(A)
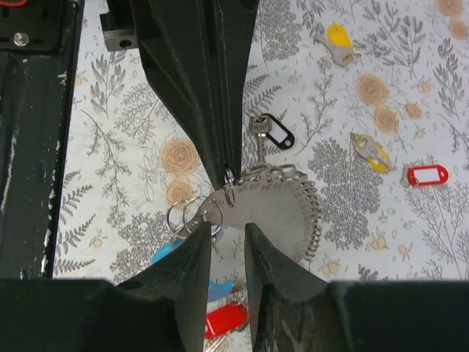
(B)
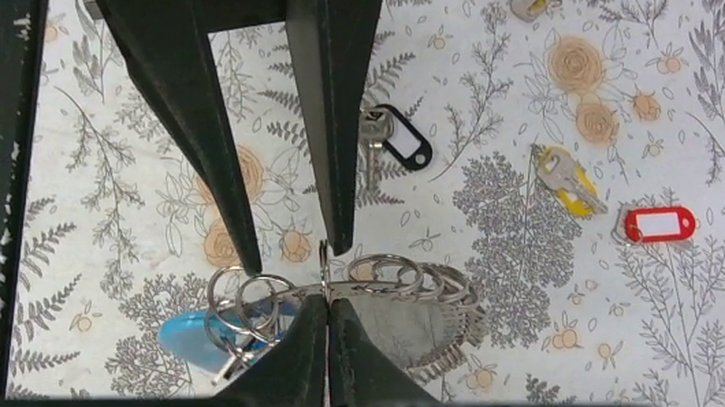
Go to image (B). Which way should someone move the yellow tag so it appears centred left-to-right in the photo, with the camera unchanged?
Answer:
left
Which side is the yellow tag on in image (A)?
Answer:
right
